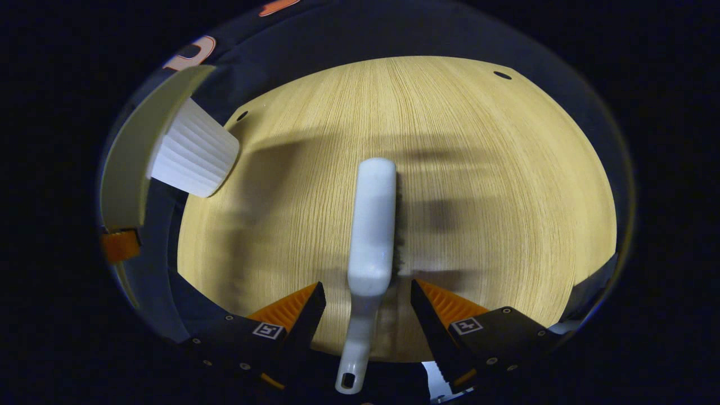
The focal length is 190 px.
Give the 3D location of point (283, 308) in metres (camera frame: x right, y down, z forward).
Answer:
(-0.052, 0.077, 0.095)

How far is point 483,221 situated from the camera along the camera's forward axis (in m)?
0.146

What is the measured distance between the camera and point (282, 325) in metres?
0.075

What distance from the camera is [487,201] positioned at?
0.495ft

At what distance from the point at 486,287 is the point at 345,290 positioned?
0.457 ft

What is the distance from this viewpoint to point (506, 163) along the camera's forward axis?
6.10 inches

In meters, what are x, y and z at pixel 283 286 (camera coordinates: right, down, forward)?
(-0.090, 0.106, 0.178)

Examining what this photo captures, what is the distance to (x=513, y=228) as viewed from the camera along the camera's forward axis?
0.437 feet

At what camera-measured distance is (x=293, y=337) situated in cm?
7.1

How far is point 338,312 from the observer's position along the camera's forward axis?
153mm

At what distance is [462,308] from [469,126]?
0.759 feet

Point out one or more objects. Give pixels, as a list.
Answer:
- table (478, 169)

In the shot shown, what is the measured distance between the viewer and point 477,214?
0.150 meters

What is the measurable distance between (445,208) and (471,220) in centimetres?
3.0

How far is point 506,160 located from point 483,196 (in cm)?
7.0
